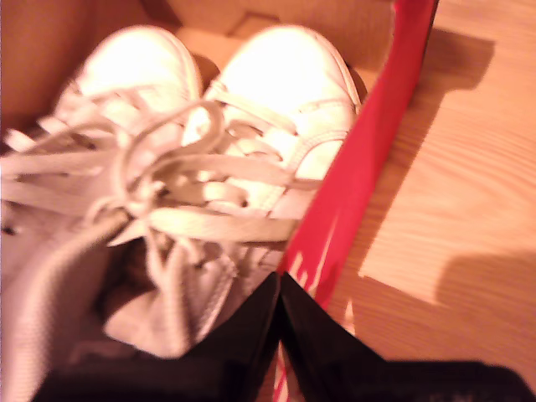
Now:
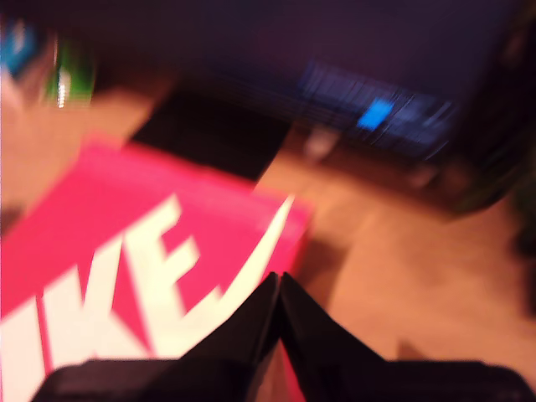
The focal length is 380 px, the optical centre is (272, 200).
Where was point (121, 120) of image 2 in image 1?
out of view
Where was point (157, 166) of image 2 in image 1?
out of view
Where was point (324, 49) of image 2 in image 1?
out of view
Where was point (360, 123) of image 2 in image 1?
out of view
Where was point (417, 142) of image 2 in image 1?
out of view
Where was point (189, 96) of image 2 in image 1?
out of view
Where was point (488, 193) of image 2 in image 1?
out of view
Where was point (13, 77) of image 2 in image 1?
out of view
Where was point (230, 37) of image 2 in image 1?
out of view
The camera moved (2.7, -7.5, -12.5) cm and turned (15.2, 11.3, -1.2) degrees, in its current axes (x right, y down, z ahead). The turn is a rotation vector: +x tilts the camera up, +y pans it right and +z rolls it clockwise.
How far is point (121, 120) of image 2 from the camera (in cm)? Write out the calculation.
Match in image 1: out of view, so can't triangulate
Depth by eye: about 53.0 cm
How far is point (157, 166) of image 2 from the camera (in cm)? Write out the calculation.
Match in image 1: out of view, so can't triangulate
Depth by eye: about 32.9 cm
